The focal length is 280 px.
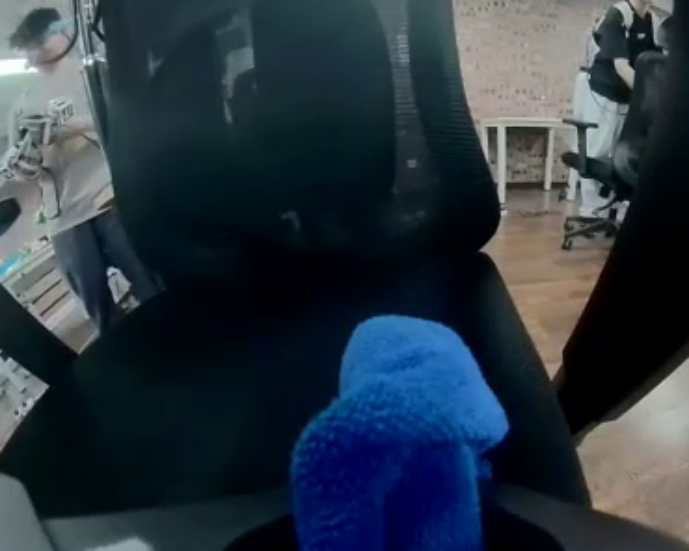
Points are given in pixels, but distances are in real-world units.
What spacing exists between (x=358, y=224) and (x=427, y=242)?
76mm

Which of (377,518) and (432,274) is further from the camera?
(432,274)

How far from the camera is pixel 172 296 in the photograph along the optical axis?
15.51 inches

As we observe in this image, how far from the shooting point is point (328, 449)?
5.5 cm

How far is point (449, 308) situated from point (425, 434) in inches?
7.40

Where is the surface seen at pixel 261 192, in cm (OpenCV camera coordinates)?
(-8.7, -8.7, 30.1)

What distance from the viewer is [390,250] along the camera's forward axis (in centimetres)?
30.6

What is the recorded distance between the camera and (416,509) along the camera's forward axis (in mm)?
50

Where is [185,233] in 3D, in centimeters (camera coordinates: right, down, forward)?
(-19.5, -5.5, 34.4)

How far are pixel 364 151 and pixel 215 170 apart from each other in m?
0.15

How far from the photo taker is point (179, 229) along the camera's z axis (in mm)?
340

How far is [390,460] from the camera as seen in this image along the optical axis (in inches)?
2.09

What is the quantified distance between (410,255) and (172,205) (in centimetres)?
27.9

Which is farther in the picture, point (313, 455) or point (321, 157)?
point (321, 157)

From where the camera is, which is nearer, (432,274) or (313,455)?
(313,455)

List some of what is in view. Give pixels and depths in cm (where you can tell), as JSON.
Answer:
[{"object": "blue cloth", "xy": [397, 464], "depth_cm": 5.3}, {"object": "seat", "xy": [235, 391]}]

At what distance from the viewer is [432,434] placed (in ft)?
0.18

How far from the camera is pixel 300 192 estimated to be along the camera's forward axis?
297mm
